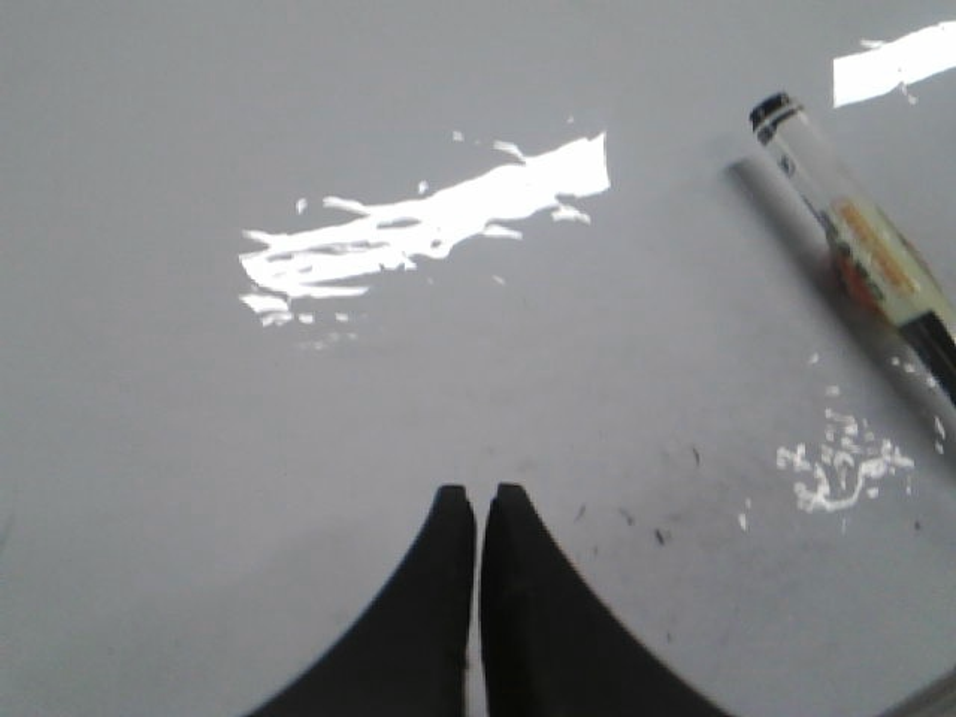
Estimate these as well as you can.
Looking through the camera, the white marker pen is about 8.4 in away.
